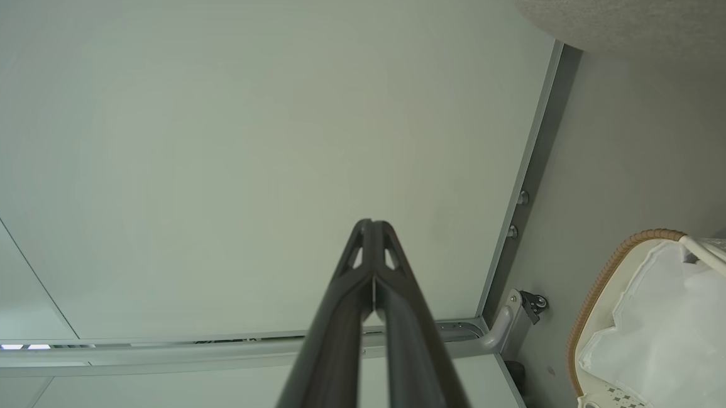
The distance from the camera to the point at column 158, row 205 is 26 inches.
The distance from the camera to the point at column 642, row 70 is 19 inches.
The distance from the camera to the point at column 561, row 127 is 26 inches.
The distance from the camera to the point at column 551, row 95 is 27 inches.
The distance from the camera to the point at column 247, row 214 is 27 inches.
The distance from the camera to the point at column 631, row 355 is 16 inches.
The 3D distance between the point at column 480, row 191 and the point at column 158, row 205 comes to 28 inches.
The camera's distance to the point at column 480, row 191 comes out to 28 inches.
